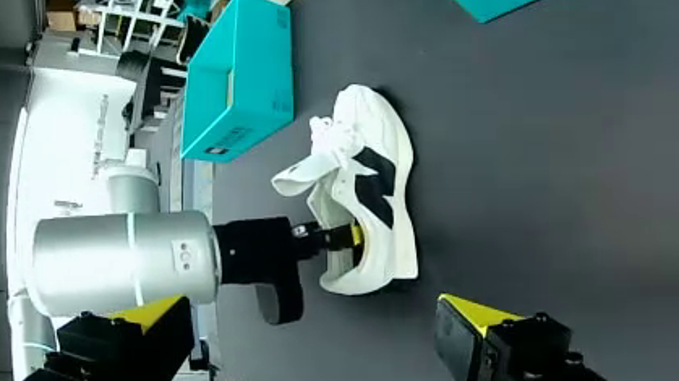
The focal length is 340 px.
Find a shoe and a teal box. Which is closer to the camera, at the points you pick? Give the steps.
Shoe: pixel (357, 167), depth ≈ 41.2 cm
Teal box: pixel (242, 70), depth ≈ 63.0 cm
Compare the depths: 41.2 < 63.0
Answer: shoe
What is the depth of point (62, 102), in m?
3.817
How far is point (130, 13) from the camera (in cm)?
332.7
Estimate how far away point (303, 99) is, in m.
0.665
